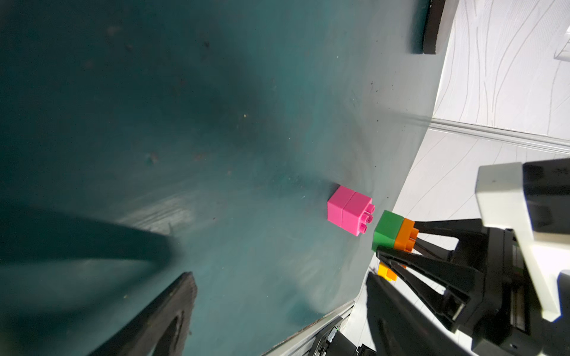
I'd like the distance from the camera to point (475,160).
67.0 centimeters.

What's the as-the-crow-flies distance from point (368,295) to point (475,160)?
84.4 centimeters.

which of point (147,121) and point (259,52) does the camera see from farther away
Point (259,52).

Which is at less depth: point (145,33) or point (234,152)?
Point (145,33).

Which has more distance from the camera: point (130,59) or point (368,295)?
Point (368,295).

Find the distance between point (130,59) and point (145,33).
0.9 centimeters.

Roughly how far is point (259,52) from point (147,121) in the actual scene?
5.7 centimeters.

